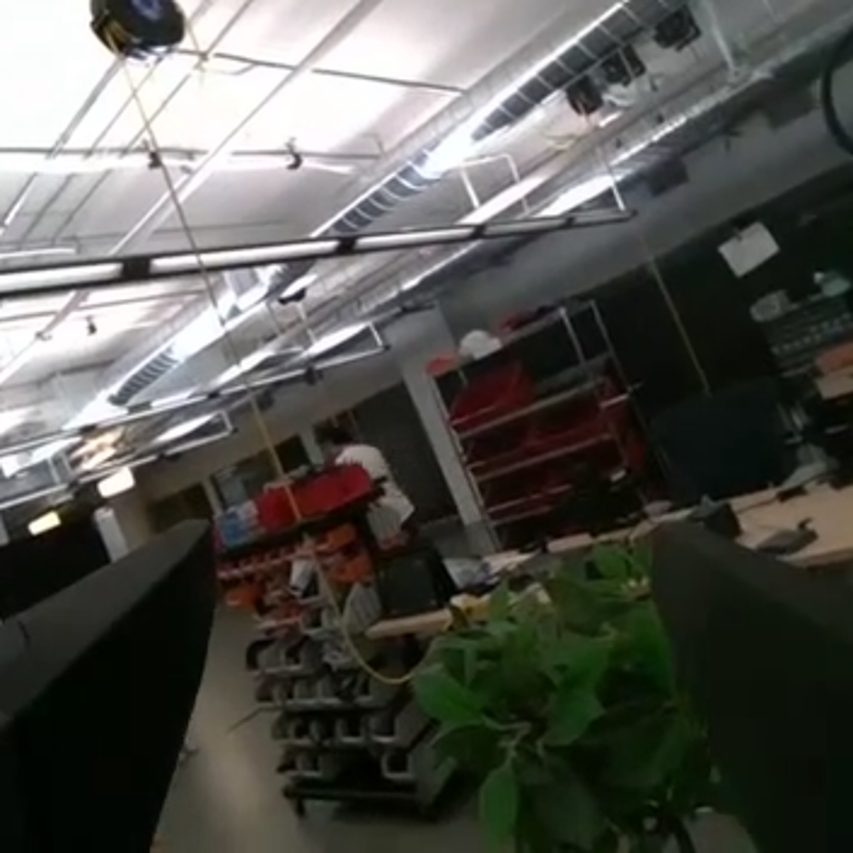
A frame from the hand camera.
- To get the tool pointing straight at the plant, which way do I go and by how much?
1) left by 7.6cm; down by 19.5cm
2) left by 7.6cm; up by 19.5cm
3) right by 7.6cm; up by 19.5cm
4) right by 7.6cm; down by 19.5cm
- 4
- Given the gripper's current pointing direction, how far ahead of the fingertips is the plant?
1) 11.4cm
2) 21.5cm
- 2
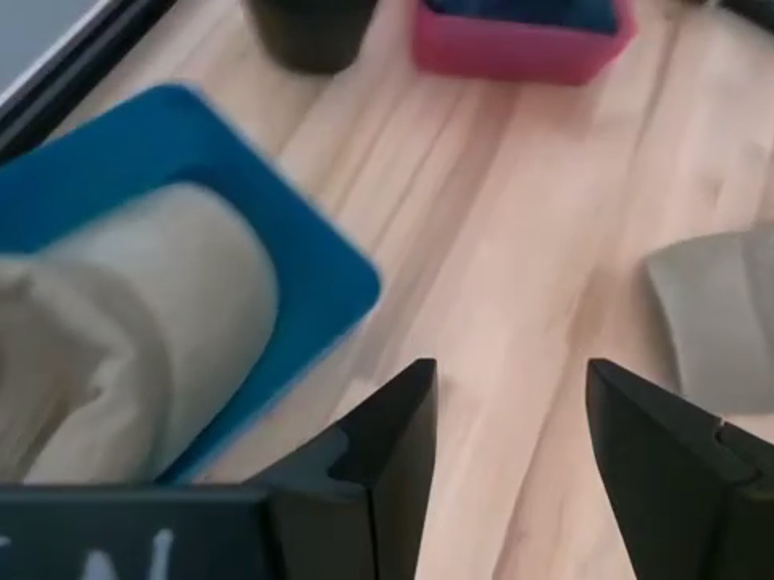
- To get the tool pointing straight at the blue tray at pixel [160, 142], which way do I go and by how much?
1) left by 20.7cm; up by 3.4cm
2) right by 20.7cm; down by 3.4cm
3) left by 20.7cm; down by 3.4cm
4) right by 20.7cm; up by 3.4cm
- 1
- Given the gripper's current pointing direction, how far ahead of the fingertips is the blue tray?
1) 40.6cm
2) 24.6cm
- 2
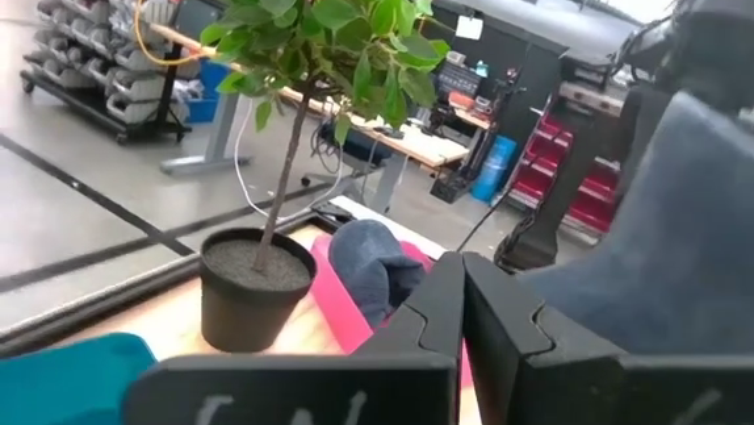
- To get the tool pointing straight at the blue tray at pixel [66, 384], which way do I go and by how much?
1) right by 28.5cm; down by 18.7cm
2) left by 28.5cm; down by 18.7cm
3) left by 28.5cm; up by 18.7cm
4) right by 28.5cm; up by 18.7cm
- 2
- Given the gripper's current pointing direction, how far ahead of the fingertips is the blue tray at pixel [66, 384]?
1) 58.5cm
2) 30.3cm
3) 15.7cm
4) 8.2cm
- 3
